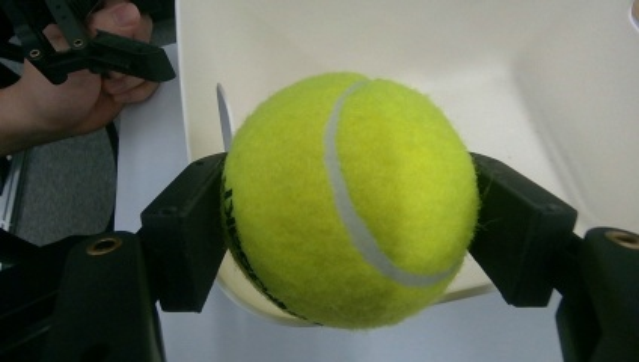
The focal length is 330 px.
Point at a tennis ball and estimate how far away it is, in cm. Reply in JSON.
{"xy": [348, 186], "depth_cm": 6.6}
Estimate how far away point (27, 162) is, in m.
1.08
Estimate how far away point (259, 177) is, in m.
0.07
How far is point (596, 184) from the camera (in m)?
0.24
